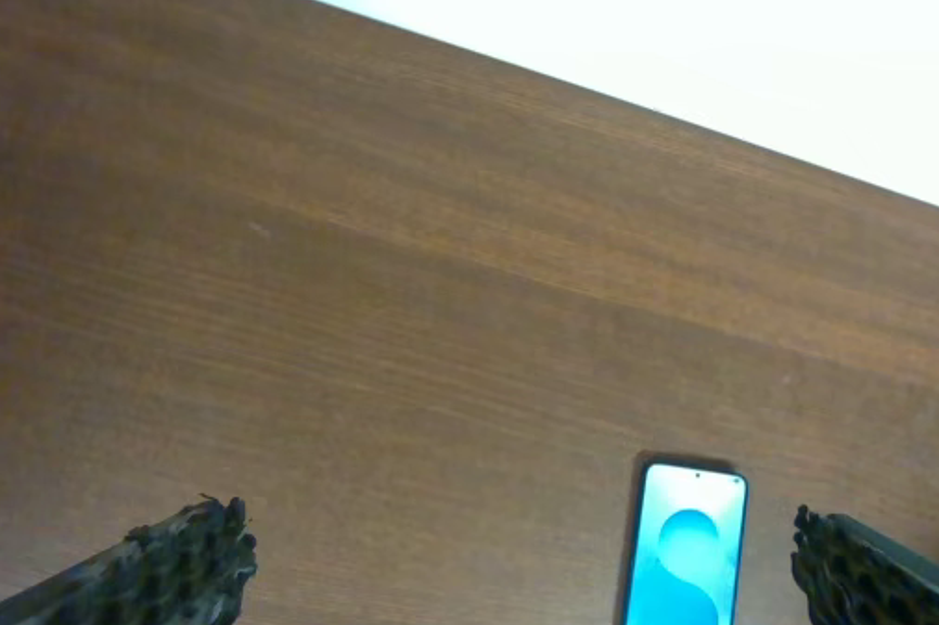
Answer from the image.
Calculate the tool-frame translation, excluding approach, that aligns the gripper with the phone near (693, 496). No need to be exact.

Right 0.11 meters; down 0.21 meters.

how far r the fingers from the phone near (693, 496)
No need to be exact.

Approximately 0.34 meters.

